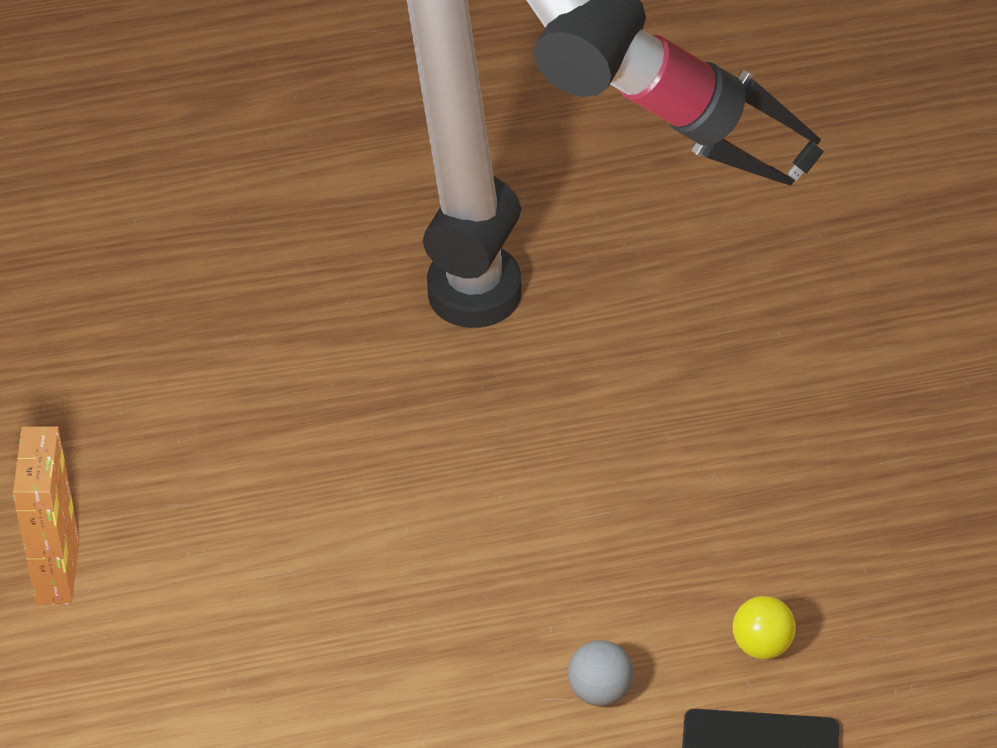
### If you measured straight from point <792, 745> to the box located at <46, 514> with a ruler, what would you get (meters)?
roughly 0.79m

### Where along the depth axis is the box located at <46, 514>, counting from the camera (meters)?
roughly 3.34m

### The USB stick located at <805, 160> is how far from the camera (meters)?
roughly 3.34m

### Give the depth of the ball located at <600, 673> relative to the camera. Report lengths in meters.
roughly 3.31m

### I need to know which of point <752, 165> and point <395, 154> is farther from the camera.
point <395, 154>

